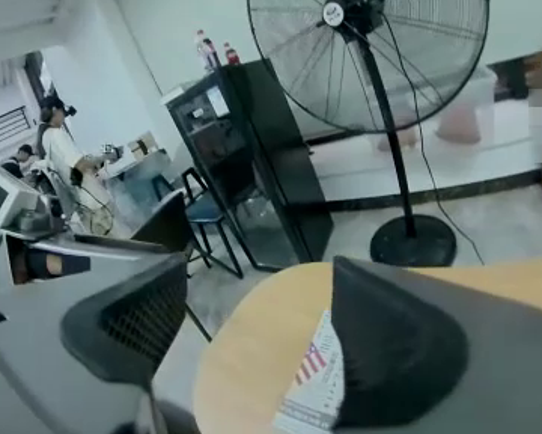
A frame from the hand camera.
How far does point <86, 73> lie from the point of view of this shot? Answer in feet. Answer: 5.5 feet or so.
Tell me the distance from the camera to point <393, 183>. Answer in feet. Answer: It's roughly 3.8 feet from the lens.
Distance of point <113, 20> from the lens? Answer in feet. Answer: Close to 4.0 feet.
Is point <267, 244> nearer the camera than point <148, 64>, or is it the reverse? Answer: That would be point <267, 244>.
What is the depth value of point <207, 290>? Answer in feet. Answer: Point <207, 290> sits about 4.5 feet away.
Depth to point <231, 21>, please. Answer in feet. Answer: I'd say 3.4 feet.
Tell me the distance between point <148, 64> and point <86, 73>. Answer in feet. Answer: Around 3.2 feet, point to point.
